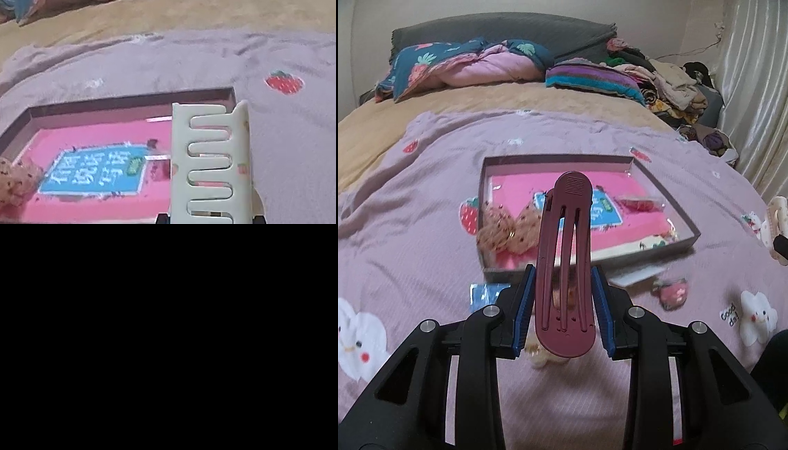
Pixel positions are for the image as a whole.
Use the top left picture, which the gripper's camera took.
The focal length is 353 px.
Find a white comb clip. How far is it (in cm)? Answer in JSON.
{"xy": [210, 201], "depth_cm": 11.0}
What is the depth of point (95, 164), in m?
0.388
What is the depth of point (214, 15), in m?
0.882
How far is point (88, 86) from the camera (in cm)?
56.2
